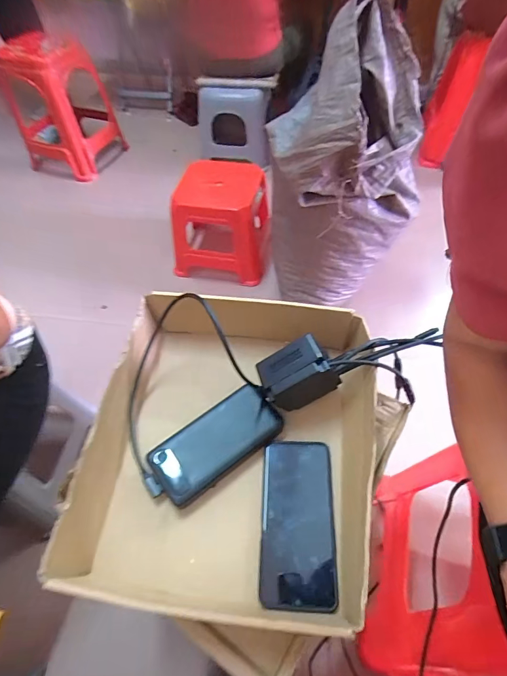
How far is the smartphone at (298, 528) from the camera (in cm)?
41.4
